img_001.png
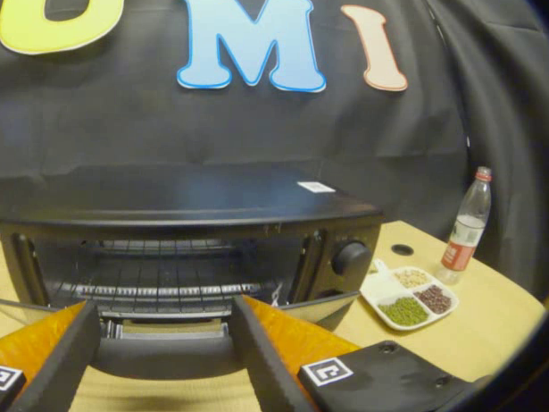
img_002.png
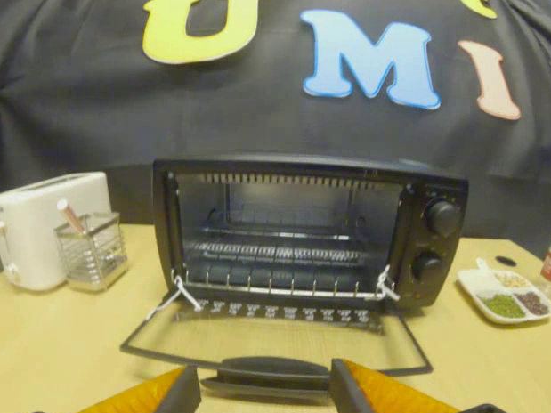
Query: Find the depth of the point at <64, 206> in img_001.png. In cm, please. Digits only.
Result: 20
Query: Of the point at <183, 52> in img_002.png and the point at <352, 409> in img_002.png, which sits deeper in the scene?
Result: point at <183, 52> in img_002.png
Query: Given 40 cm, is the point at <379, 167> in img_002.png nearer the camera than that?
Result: Yes.
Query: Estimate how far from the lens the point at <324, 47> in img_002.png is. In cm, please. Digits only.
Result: 60
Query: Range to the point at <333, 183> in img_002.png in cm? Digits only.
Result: 28
